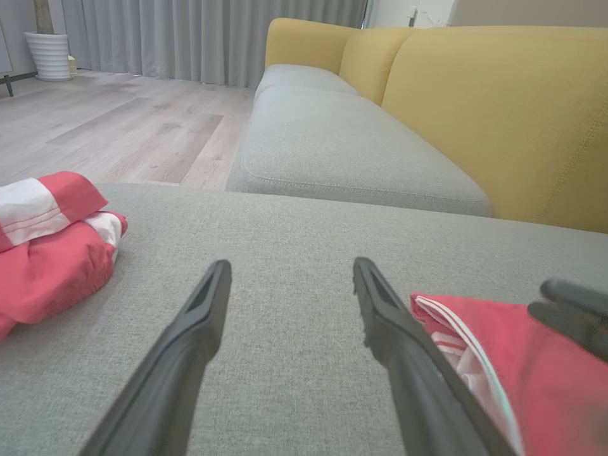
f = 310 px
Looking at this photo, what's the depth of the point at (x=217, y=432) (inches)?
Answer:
6.6 inches
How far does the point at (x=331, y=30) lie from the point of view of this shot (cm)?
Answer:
252.6 centimetres
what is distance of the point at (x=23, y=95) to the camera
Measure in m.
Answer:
2.101 metres
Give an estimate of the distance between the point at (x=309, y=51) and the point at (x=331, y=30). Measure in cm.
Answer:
22.8 centimetres
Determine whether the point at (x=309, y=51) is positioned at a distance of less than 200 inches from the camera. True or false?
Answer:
true
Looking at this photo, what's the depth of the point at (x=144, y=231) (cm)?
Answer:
31.9 centimetres
